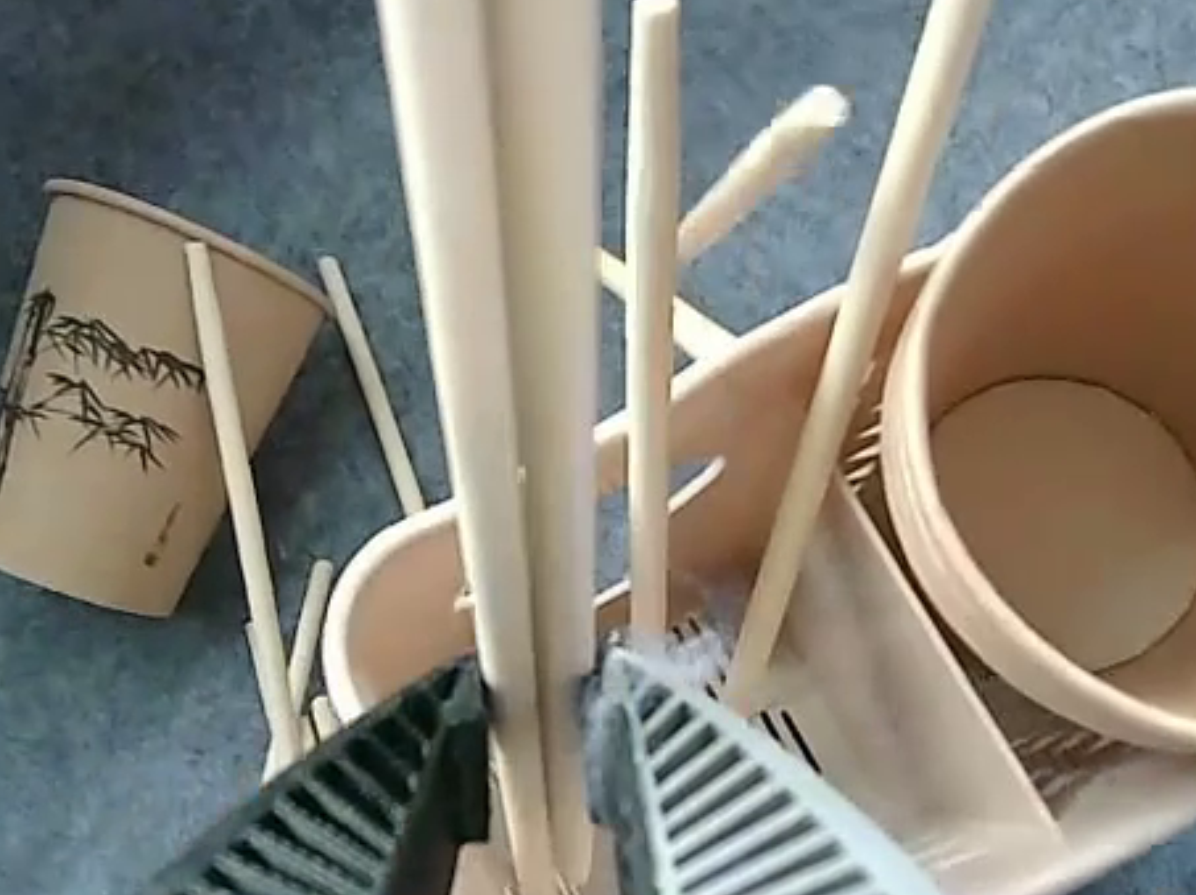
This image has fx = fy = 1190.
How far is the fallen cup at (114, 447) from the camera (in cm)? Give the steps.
Actual size ≈ 9.0 cm
Edge pixels: (61, 595), (195, 225)
Size in pixels = √((195 − 61)² + (595 − 225)²) = 394 px
Distance from the camera = focal length × actual size / size in pixels = 1190 × 9.0 / 394 = 27.2 cm
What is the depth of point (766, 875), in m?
0.096
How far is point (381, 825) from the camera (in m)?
0.106
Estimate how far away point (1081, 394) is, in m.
0.212
